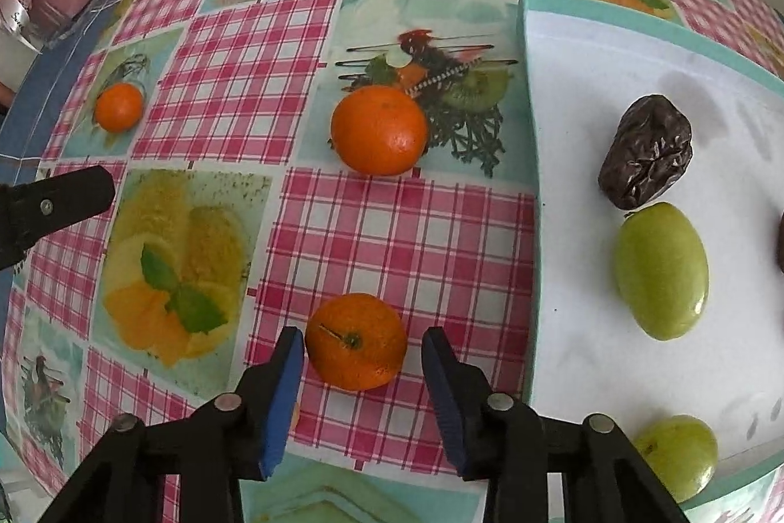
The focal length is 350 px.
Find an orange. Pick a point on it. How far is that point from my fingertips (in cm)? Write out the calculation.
Where the fingertips would meet: pixel (362, 343), depth ≈ 12.9 cm
Orange: pixel (355, 339), depth ≈ 11.5 cm
Ahead = object depth - fingertip depth = 11.5 - 12.9 = -1.4 cm
Right of the fingertips ≈ -0.2 cm
Down from the fingertips ≈ -0.5 cm
Total distance = √(ahead² + right² + down²) = √((-1.4)² + (-0.2)² + (-0.5)²) = 1.5 cm
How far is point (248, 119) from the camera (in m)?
0.179
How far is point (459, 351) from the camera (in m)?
0.134
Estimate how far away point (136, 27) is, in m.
0.236
